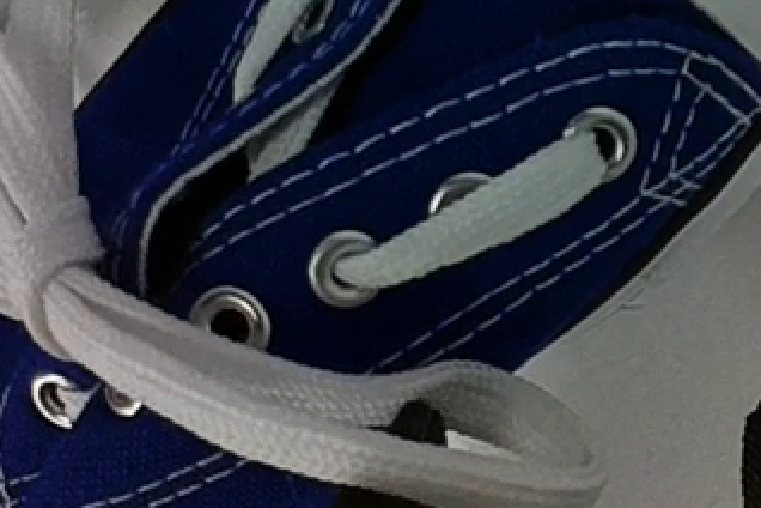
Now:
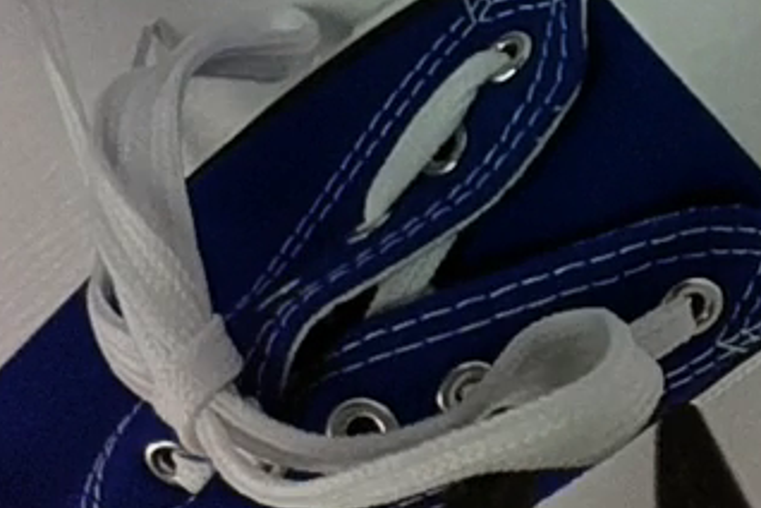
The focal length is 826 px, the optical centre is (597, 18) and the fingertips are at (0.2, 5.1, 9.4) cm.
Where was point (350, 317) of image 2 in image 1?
[213, 198]
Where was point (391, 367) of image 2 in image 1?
[253, 246]
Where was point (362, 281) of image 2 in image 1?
[214, 151]
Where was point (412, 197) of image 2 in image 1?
[278, 66]
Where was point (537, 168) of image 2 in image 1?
[409, 12]
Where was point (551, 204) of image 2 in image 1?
[426, 49]
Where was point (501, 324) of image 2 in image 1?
[371, 183]
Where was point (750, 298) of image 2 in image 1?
[671, 132]
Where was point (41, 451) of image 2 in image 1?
out of view
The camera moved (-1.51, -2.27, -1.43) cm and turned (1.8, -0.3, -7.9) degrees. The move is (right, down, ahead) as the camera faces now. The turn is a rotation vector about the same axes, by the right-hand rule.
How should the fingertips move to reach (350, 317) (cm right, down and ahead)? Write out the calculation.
Same point in image 1: (213, 198)
Lens distortion: too large to triangulate
Depth ≈ 10.3 cm
Right of the camera ≈ -3.3 cm
Down from the camera ≈ 4.0 cm
Offset = (right, down, depth) - fingertips = (-3.3, 4.0, 10.3) - (0.2, 5.1, 9.4) = (-3.5, -1.1, 0.9) cm
If I closed now, would that point be between the fingertips? maybe
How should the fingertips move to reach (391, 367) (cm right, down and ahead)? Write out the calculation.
Same point in image 1: (253, 246)
Lens distortion: large, but it has little effect on this depth
Corrected for the turn = (253, 246) rotated by (-1.8, 0.3, 7.9) degrees = (225, 224)
Shift in x = 225 - 391 = -166 px
Pixels from centre = 225 - 597 = -372 px
Depth = (focal length × move right - pixels from centre × move ahead) / shift = (826 × (-1.51) - (-372) × (-1.43)) / (-166) = (-1247.26 - 531.96) / (-166) = -1779.22 / (-166) = 10.7 cm
Right of the camera ≈ -2.9 cm
Down from the camera ≈ 4.9 cm
Offset = (right, down, depth) - fingertips = (-2.9, 4.9, 10.7) - (0.2, 5.1, 9.4) = (-3.1, -0.2, 1.3) cm
If I closed now, would that point be between the fingertips? maybe
